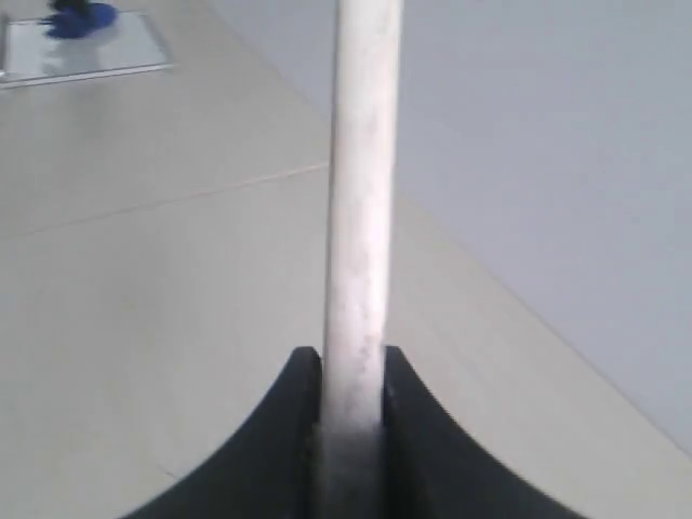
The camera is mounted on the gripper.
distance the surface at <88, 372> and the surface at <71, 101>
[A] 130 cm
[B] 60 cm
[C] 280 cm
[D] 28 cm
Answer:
[B] 60 cm
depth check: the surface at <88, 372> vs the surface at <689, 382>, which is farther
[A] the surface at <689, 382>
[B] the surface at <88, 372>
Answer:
[B] the surface at <88, 372>
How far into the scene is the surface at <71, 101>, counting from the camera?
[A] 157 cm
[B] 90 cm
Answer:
[B] 90 cm
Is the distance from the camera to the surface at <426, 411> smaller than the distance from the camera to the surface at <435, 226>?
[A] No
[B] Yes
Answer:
[B] Yes
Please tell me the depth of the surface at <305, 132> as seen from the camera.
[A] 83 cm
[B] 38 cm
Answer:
[A] 83 cm
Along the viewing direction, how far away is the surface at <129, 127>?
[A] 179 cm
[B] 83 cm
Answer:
[B] 83 cm
